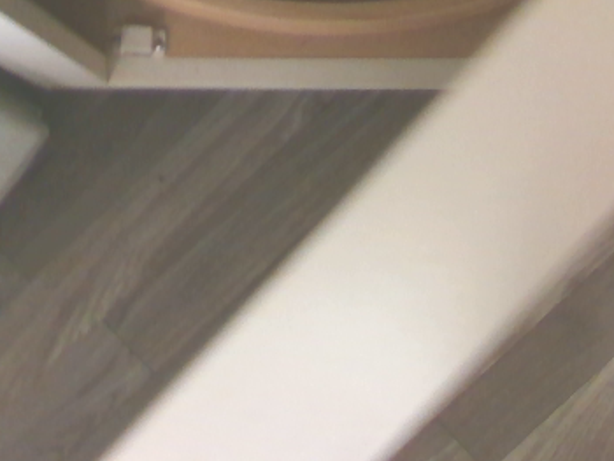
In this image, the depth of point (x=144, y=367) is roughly 898mm.
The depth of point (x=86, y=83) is 810mm.
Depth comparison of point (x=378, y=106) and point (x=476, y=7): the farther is point (x=378, y=106).
